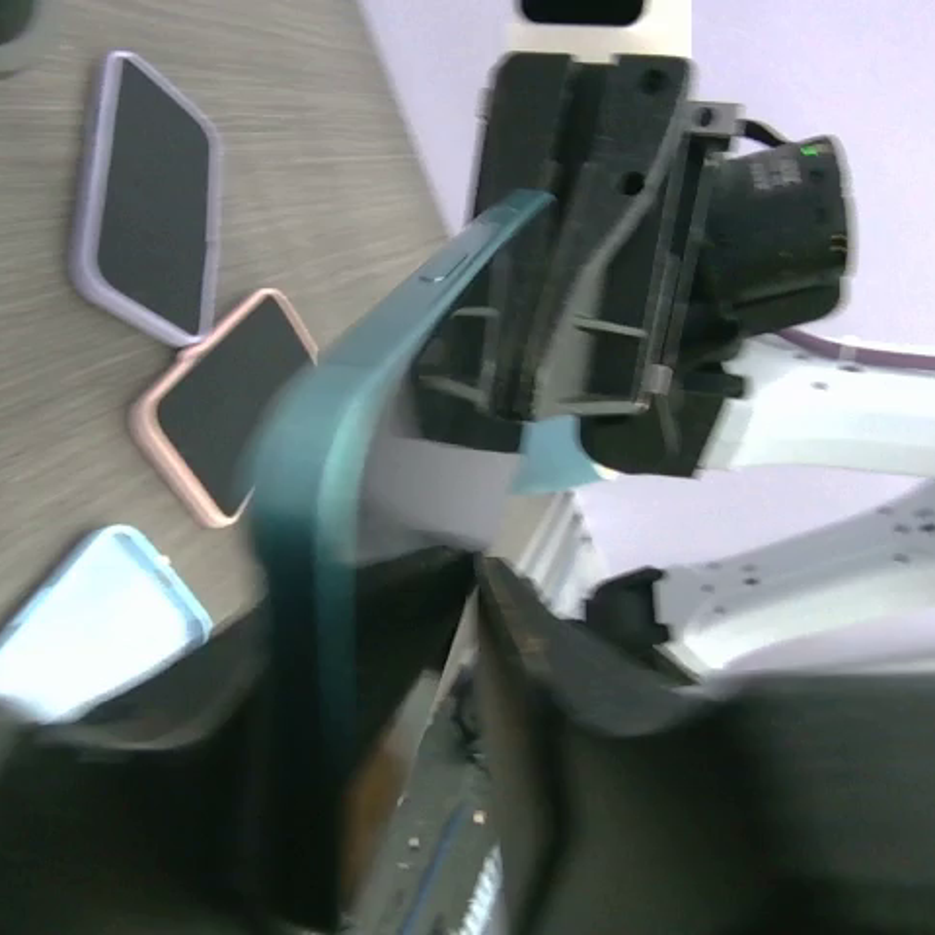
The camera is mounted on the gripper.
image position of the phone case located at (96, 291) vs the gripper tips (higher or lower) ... higher
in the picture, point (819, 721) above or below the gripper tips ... below
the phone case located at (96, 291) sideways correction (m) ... left by 0.140
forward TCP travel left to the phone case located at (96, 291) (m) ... 0.200
